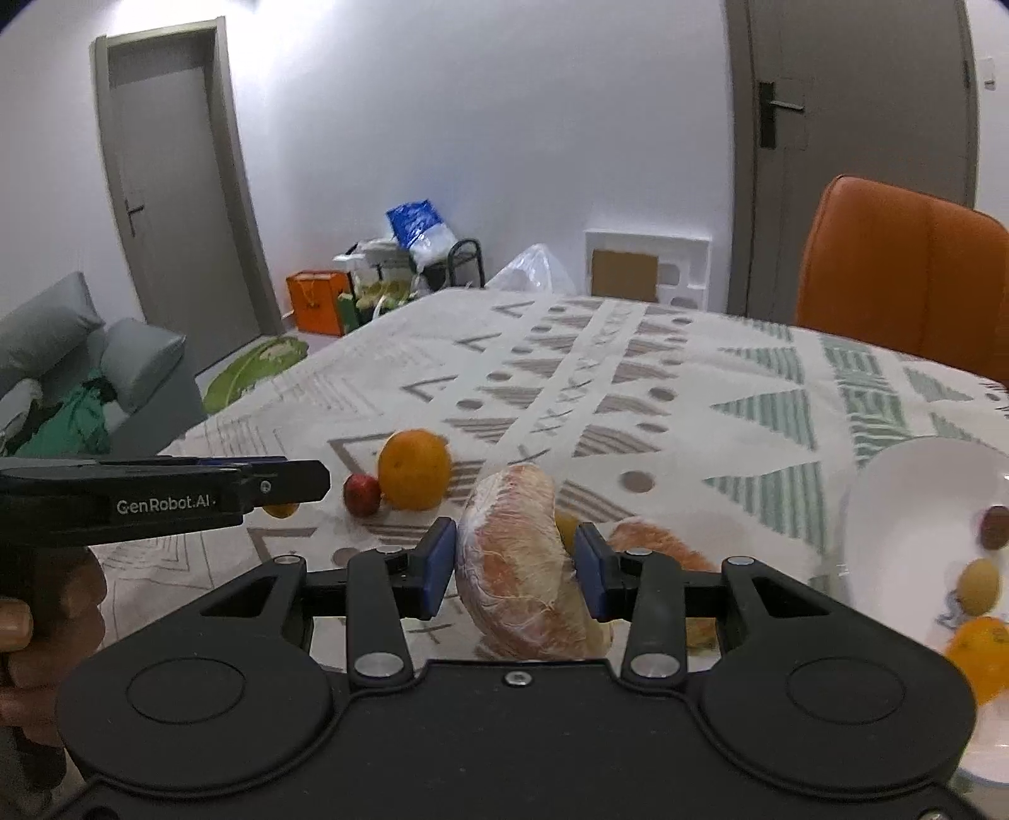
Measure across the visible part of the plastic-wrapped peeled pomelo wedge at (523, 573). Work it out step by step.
True span ~ 3.0 cm
Edges: (460, 598), (568, 556)
Apparent span = sqrt((568 - 460)**2 + (598 - 556)**2) = 116 px
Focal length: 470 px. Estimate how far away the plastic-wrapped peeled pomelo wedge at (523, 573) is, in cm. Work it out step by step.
Distance = focal length * true span / apparent span = 470 * 3.0 / 116 = 12.2 cm
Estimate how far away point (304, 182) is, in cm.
212.2
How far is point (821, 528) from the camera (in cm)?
20.2
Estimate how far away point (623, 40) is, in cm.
117.5
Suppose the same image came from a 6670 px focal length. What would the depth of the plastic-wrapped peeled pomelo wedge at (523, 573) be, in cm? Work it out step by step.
Distance = focal length * true span / apparent span = 6670 * 3.0 / 116 = 172.5 cm
